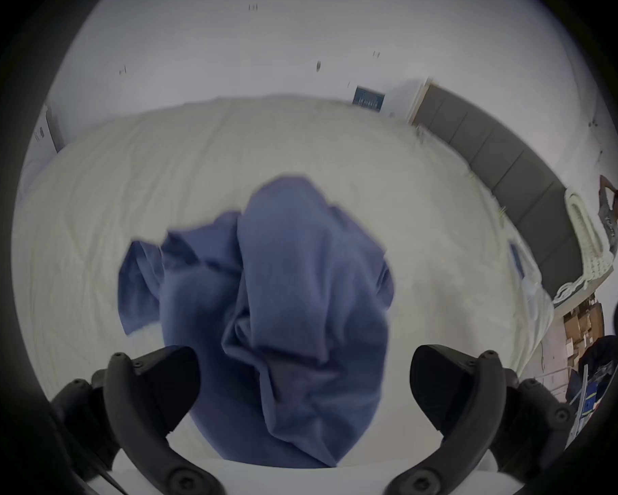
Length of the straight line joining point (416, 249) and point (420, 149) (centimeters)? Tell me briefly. The distance of point (416, 249) from point (420, 149) is about 50 cm.
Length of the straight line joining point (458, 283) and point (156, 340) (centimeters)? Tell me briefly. The distance of point (458, 283) from point (156, 340) is about 43 cm.
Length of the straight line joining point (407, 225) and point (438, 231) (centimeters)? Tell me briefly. The distance of point (407, 225) from point (438, 231) is about 8 cm.
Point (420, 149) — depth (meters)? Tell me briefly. The depth of point (420, 149) is 0.55 m.
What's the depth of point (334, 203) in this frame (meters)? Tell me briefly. Point (334, 203) lies at roughly 0.29 m from the camera.
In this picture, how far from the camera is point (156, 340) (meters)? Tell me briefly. The camera is separated from point (156, 340) by 0.14 m.
